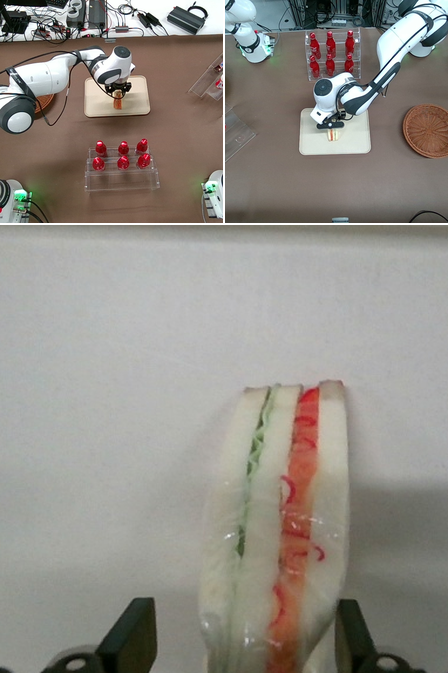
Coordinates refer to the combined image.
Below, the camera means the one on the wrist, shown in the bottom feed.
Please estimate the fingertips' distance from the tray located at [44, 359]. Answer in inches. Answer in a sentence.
The distance from the fingertips to the tray located at [44, 359] is 6.1 inches.
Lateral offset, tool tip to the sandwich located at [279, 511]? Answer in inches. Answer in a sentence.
I need to move sideways to line up with the sandwich located at [279, 511], and the move is 0.5 inches right.
